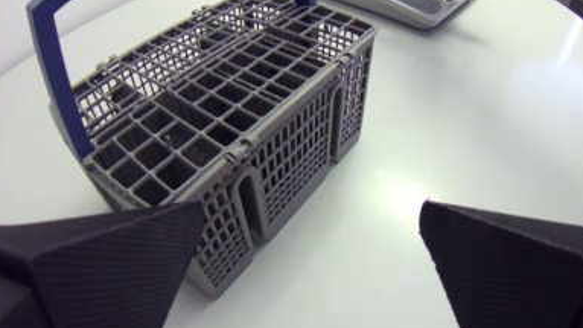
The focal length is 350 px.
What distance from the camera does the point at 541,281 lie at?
0.050 metres

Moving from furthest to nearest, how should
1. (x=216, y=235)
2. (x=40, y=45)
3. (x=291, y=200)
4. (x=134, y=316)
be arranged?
(x=291, y=200), (x=216, y=235), (x=40, y=45), (x=134, y=316)

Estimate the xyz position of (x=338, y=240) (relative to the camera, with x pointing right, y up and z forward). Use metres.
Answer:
(0.037, -0.061, 0.268)

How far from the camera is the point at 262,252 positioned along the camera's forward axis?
0.864 ft

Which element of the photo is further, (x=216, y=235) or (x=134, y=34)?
(x=134, y=34)

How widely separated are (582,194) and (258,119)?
1.115 feet

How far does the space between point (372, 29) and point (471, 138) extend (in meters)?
0.174

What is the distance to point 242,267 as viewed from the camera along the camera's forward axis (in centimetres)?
24.9

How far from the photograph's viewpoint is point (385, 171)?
0.309 m

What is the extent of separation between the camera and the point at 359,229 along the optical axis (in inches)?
10.75

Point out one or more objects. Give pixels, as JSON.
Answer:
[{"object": "basket", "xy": [233, 102]}]

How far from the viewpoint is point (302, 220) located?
28.1 cm

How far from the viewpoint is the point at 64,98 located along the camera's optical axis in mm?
148

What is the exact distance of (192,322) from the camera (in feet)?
0.741

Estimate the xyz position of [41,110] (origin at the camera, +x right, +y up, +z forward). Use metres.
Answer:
(-0.354, 0.062, 0.391)

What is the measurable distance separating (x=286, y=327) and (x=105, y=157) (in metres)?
0.161

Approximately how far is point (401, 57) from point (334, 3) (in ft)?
0.628

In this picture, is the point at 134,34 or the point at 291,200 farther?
the point at 134,34
